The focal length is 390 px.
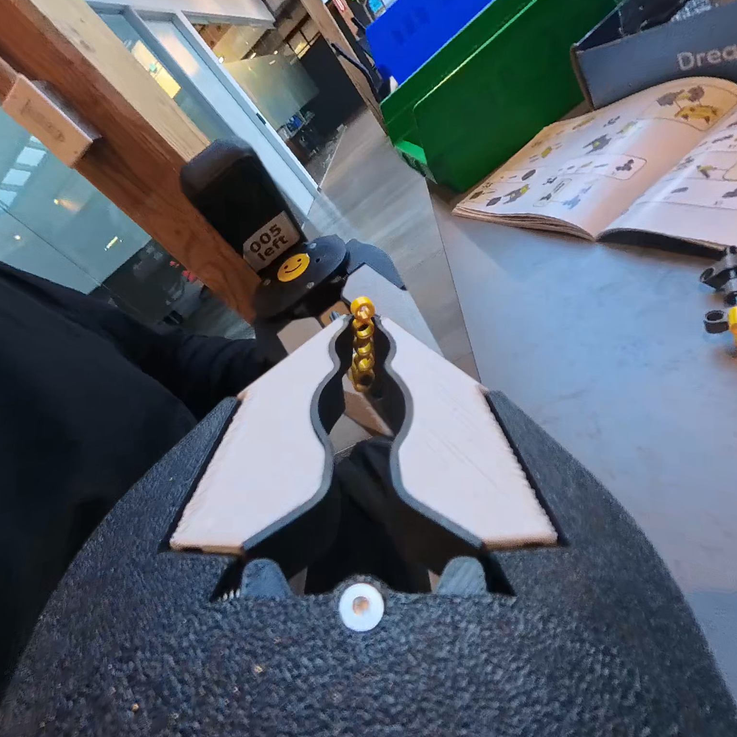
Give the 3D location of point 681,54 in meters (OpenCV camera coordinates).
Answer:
(0.209, -0.211, 0.255)

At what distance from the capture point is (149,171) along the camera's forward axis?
71.4cm

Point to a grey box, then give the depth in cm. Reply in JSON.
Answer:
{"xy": [703, 42], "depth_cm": 24.1}

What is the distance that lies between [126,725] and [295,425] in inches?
2.05

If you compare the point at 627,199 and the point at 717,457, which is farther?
the point at 627,199

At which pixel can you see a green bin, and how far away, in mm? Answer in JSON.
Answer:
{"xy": [503, 97], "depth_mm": 367}

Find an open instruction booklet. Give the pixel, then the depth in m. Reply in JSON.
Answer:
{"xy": [652, 177], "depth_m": 0.244}

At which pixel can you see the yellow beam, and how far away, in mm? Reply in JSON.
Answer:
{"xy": [363, 347], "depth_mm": 134}

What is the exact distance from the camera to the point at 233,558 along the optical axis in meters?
0.062

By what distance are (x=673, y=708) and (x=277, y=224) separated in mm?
258

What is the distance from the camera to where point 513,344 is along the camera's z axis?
23.6 cm

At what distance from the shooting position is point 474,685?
4.6 centimetres

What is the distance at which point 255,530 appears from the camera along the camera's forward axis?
0.066 meters

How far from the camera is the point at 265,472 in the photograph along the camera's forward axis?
76 mm

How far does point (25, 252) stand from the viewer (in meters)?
2.631

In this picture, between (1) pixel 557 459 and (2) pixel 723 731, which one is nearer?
(2) pixel 723 731

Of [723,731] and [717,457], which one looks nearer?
[723,731]

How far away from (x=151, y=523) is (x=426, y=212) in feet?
8.339

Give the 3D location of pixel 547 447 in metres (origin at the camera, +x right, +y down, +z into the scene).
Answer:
(0.038, 0.016, 0.083)

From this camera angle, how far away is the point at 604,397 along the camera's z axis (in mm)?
180
